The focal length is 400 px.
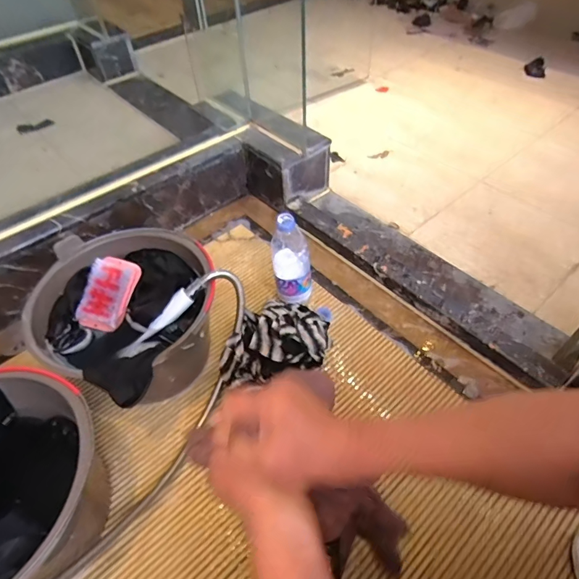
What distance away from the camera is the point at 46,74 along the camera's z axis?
57.10 inches

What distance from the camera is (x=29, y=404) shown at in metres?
0.549

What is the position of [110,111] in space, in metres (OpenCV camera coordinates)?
(-0.563, -0.561, 1.262)

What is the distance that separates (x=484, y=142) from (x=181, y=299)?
3.160ft

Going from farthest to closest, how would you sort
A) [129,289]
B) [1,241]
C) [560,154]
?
[560,154] → [1,241] → [129,289]

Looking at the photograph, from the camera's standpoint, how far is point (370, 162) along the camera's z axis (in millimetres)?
1080

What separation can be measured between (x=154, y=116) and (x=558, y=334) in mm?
1267

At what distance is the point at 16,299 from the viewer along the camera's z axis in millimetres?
770

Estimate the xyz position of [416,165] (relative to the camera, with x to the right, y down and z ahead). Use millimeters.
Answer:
(332, -322, 1044)

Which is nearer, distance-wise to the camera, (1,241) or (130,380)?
(130,380)

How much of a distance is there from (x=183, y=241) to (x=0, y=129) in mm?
992

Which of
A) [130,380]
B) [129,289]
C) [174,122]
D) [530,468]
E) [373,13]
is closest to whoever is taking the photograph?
[530,468]

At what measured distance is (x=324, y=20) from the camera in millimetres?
1558

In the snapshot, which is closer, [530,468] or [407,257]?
[530,468]

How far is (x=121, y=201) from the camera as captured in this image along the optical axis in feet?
2.660

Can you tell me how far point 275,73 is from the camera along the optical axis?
58.33 inches

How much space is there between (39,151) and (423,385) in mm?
1227

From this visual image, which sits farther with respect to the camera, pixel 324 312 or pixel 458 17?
pixel 458 17

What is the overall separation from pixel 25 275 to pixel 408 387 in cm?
72.6

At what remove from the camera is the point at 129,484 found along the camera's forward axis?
588mm

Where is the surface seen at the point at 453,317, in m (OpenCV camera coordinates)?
(0.295, 0.051, 0.722)

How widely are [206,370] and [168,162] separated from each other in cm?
46.5

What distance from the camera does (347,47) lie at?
1.461m
